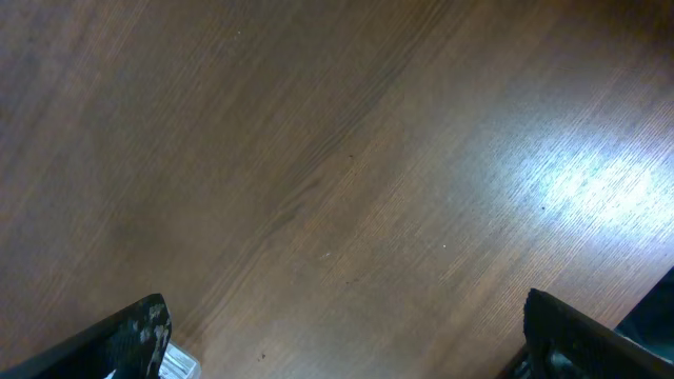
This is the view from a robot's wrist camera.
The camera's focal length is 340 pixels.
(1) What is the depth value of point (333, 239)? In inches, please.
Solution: Around 15.9 inches.
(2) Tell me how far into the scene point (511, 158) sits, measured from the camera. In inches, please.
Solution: Around 15.1 inches.
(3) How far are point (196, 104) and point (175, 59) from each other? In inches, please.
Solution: Around 2.2 inches.
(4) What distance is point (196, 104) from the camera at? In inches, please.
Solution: Around 15.6 inches.
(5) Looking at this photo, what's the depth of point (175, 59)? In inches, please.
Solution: Around 15.5 inches.
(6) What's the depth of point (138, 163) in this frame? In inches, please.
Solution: Around 16.0 inches.
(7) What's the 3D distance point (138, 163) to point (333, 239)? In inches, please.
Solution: Around 9.9 inches.
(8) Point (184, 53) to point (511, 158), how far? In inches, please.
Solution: Around 15.4 inches.
